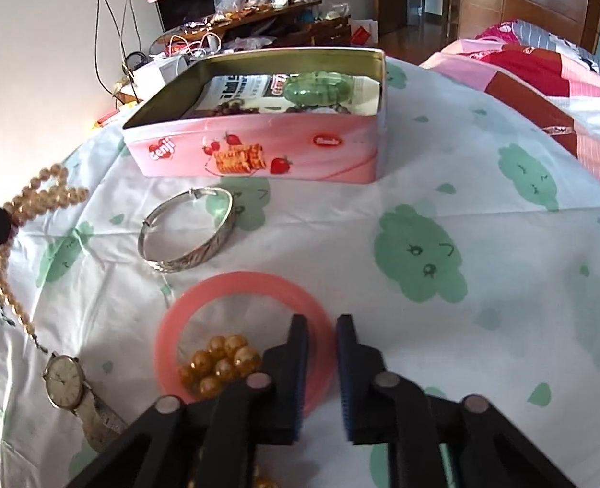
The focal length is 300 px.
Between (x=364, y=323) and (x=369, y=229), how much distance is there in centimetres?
5.5

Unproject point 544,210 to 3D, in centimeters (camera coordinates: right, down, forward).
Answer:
(15.9, -2.3, 14.2)

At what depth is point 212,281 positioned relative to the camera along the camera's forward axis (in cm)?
13.9

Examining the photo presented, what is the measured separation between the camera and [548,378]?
87 millimetres

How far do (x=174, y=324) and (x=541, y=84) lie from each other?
0.757 metres

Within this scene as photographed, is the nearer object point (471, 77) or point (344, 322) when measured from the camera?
point (344, 322)

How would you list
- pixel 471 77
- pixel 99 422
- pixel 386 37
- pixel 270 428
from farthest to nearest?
pixel 386 37
pixel 471 77
pixel 99 422
pixel 270 428

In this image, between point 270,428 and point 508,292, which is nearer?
point 270,428

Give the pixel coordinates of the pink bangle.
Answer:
(229, 282)

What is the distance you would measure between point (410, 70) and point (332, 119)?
21.3 cm

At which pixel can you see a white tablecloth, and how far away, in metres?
[469, 190], 0.163 metres

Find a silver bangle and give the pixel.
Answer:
(201, 255)

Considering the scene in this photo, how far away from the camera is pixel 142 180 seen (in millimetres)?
216

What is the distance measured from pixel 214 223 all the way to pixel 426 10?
4772 millimetres

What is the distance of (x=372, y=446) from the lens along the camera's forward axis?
0.092m

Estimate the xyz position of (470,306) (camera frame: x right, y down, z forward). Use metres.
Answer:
(0.079, 0.029, 0.119)

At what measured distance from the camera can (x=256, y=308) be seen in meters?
0.137

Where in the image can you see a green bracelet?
(320, 87)

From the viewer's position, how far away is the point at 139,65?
42.10 inches

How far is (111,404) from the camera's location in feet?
0.361

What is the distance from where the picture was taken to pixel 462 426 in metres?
0.055
